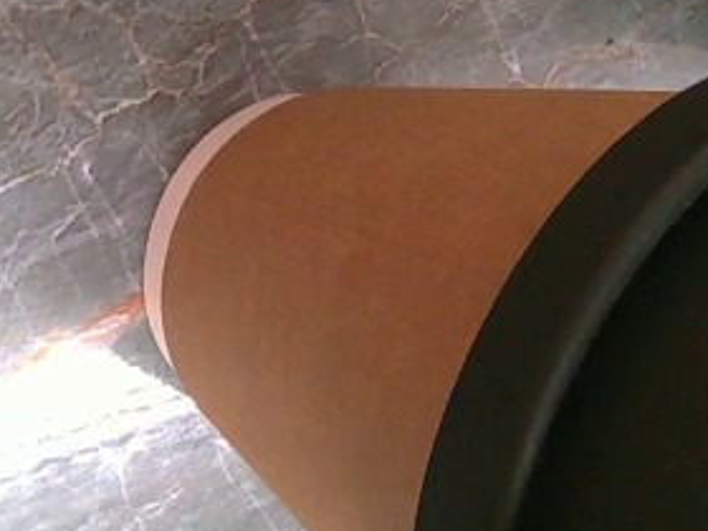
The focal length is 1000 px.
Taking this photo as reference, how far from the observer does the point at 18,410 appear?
159mm

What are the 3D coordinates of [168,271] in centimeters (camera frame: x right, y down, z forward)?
(-3.0, 0.1, 15.7)

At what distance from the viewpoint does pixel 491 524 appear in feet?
0.29

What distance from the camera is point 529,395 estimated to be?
0.284ft

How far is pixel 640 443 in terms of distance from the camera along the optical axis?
8.8 cm

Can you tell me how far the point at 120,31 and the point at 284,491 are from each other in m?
0.07

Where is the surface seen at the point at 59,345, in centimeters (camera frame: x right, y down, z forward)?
(-4.9, 1.3, 16.1)

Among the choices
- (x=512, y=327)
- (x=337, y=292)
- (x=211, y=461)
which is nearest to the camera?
(x=512, y=327)

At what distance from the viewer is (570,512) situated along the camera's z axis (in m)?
0.09

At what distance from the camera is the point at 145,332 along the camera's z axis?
17.0cm

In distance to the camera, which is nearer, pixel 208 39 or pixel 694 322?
pixel 694 322

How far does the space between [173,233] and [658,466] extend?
0.09m

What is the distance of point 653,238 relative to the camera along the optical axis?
0.292ft

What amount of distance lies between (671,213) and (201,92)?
0.10 m

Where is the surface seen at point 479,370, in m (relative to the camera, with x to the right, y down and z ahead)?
(0.011, 0.009, 0.090)

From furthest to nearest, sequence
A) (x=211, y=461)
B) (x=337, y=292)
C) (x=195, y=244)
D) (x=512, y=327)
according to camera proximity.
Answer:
(x=211, y=461)
(x=195, y=244)
(x=337, y=292)
(x=512, y=327)

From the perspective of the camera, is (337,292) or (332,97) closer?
(337,292)

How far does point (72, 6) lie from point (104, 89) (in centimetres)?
1.4

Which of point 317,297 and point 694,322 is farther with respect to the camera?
point 317,297

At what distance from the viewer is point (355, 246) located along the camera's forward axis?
0.12m

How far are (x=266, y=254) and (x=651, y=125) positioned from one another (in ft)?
0.17

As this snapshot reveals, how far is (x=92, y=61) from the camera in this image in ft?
0.50
